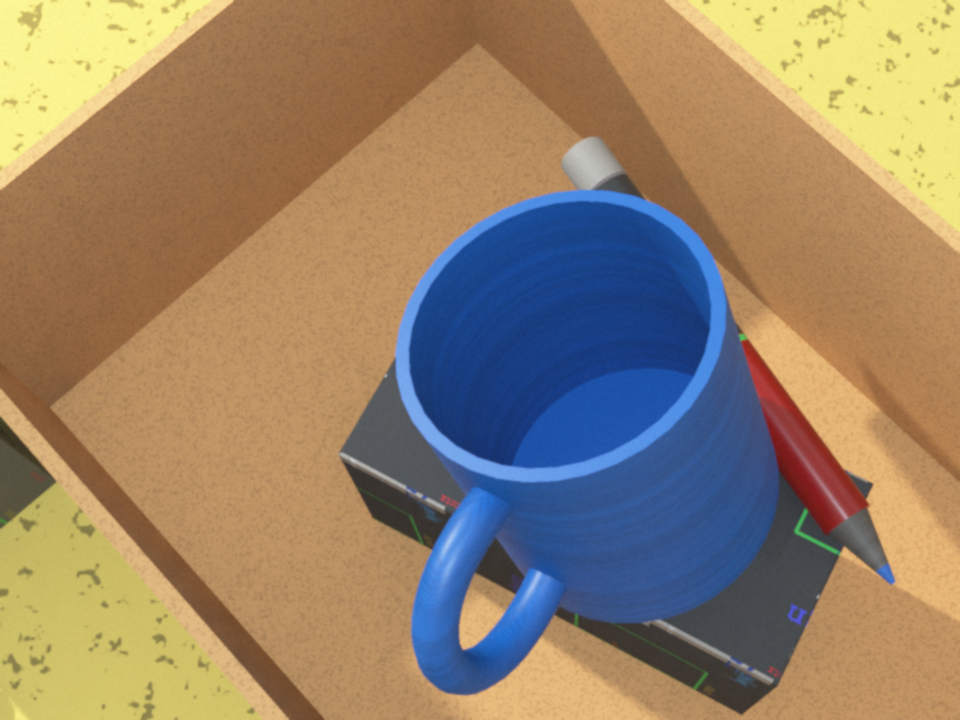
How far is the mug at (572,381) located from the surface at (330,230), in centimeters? 14.4
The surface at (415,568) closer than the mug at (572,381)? No
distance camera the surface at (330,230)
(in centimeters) 49.9
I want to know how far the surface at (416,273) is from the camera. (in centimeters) 49.2
